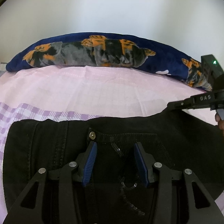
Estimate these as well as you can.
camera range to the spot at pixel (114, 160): 11.6 cm
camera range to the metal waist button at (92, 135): 12.9 cm
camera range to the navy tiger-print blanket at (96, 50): 27.6 cm
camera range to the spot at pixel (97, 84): 25.6 cm
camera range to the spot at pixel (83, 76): 26.8 cm
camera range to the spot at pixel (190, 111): 26.9 cm
